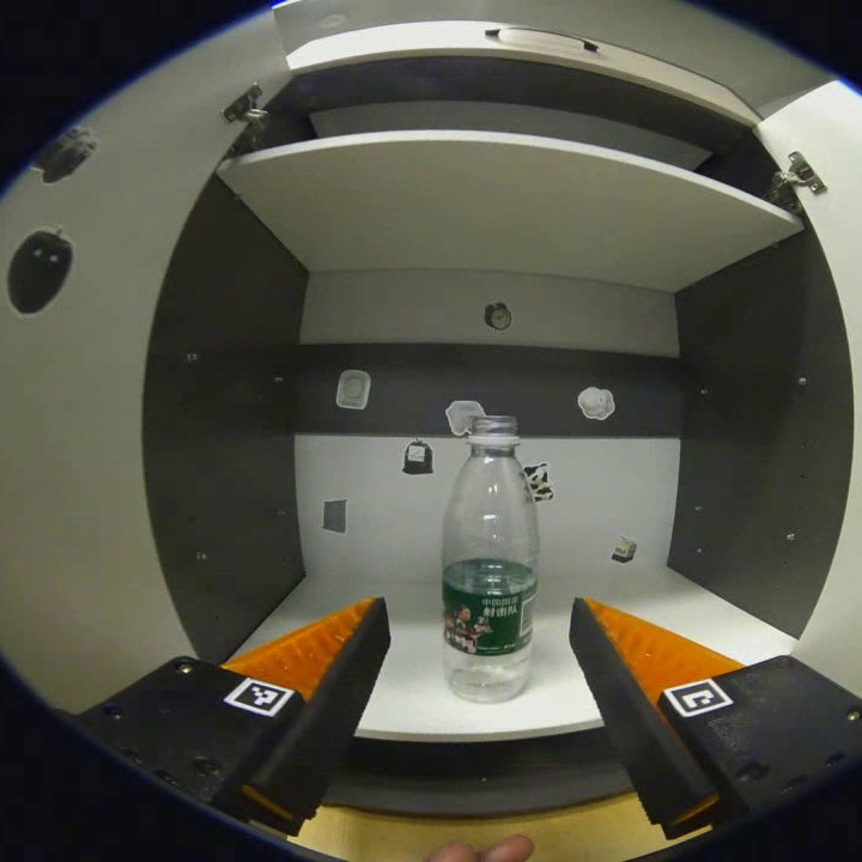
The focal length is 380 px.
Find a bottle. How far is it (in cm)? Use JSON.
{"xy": [491, 510], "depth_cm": 21.0}
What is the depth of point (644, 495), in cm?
45.6
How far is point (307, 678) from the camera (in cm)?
8.1
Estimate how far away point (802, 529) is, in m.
0.236
